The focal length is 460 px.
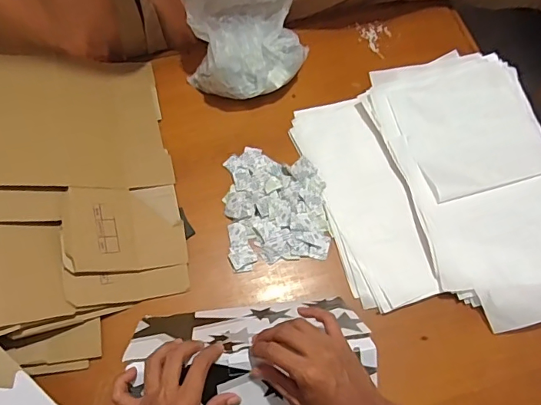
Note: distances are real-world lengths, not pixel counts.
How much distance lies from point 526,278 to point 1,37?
2.933 ft

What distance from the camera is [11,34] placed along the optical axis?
0.720 meters

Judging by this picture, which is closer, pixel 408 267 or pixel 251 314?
pixel 251 314

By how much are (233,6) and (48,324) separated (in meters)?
0.594

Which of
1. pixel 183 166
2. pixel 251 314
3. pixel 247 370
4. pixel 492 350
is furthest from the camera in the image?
pixel 183 166

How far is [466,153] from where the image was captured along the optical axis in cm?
81.8

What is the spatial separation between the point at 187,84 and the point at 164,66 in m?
0.064

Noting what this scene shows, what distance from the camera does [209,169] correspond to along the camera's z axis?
79.4 centimetres

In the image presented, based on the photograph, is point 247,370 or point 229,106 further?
point 229,106

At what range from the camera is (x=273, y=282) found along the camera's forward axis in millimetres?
720

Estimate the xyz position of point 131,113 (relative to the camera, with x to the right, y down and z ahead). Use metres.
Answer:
(-0.250, -0.158, 0.808)

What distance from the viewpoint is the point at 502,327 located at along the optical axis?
706 mm

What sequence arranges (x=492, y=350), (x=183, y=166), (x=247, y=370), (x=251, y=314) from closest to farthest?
(x=247, y=370)
(x=251, y=314)
(x=492, y=350)
(x=183, y=166)

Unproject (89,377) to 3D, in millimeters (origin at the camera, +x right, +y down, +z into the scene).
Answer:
(-266, 257, 641)

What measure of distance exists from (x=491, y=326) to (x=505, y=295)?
49 mm

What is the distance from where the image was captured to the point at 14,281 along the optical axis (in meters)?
0.609

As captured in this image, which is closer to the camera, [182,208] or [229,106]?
[182,208]

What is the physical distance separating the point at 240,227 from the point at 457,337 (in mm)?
362

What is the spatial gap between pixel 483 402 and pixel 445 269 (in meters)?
0.191

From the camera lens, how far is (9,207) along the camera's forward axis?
63.7 cm

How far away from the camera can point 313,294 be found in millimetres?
719

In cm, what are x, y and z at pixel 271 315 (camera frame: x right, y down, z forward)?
(-0.1, 14.8, 60.0)

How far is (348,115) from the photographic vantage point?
0.833 metres
